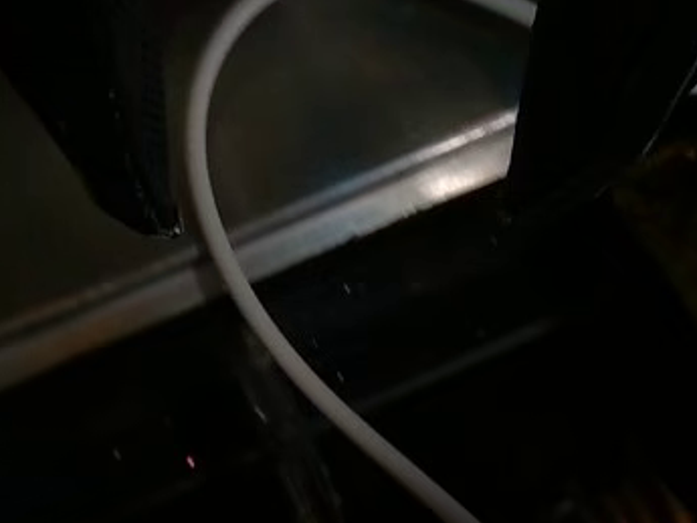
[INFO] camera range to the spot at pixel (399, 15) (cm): 43.4
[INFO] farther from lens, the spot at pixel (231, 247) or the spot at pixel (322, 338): spot at pixel (322, 338)
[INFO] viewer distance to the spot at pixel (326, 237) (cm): 41.1
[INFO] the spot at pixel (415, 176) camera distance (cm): 41.9
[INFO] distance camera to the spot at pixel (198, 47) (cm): 41.4
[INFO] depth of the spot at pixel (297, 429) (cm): 39.2
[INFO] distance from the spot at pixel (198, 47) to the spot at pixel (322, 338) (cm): 17.3
